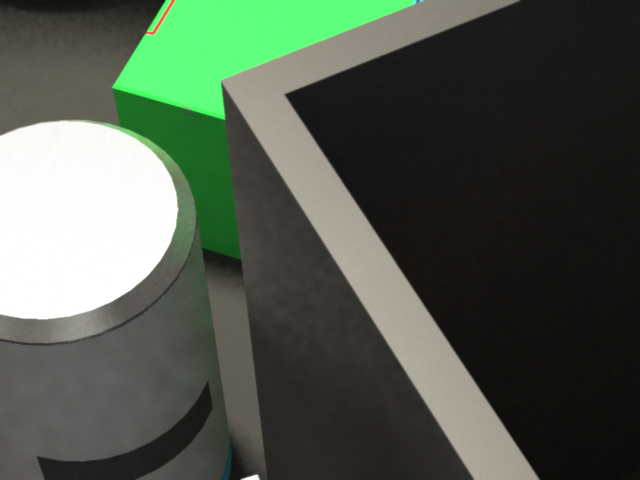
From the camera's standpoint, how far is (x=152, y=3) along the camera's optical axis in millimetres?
601

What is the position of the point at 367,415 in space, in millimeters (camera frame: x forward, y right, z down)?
(279, 8, 29)

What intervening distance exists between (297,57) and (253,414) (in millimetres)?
229

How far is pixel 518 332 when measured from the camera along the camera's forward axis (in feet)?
1.254

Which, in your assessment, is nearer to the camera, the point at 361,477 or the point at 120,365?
the point at 361,477

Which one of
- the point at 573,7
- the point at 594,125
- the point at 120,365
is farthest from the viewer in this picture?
the point at 120,365

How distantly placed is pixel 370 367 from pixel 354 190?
0.178 feet

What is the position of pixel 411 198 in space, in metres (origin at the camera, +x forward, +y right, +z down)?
(0.321, 0.018, -0.008)

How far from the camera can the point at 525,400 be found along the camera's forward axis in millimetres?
410

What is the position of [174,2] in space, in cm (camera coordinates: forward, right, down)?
(50.3, -4.4, -7.2)

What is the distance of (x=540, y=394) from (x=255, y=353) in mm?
94

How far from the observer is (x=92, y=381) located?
38.9cm

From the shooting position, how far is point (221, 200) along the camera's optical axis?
509mm

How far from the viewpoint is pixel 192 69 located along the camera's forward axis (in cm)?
48.7

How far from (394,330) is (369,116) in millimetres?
57

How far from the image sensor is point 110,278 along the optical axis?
37.9 cm

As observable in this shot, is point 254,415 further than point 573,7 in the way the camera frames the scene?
Yes

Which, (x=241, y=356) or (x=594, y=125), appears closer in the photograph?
(x=594, y=125)

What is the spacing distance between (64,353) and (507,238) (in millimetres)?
105

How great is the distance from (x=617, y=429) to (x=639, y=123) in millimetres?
134

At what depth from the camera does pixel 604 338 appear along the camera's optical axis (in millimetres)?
405

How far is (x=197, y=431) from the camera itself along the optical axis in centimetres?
43.6

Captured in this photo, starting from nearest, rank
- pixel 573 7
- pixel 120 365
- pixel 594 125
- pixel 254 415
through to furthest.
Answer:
1. pixel 573 7
2. pixel 594 125
3. pixel 120 365
4. pixel 254 415
